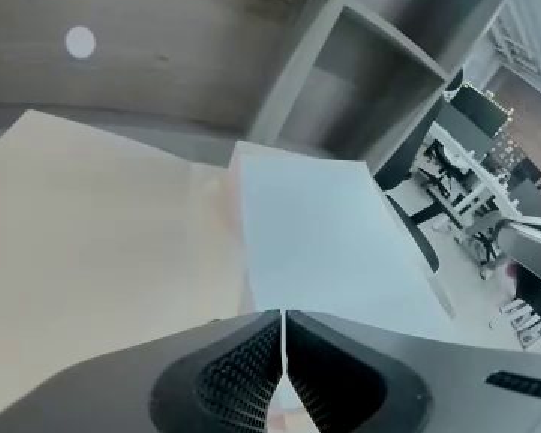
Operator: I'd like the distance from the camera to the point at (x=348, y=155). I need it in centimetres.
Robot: Around 51.3 centimetres.
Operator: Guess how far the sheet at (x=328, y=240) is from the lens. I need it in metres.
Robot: That's 0.296 metres.
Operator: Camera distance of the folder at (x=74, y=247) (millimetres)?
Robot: Maybe 169 millimetres.
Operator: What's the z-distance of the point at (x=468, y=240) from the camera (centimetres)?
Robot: I'd say 223.5 centimetres.
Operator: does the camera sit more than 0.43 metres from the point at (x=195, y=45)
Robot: No
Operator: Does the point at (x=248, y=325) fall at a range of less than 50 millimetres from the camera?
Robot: No
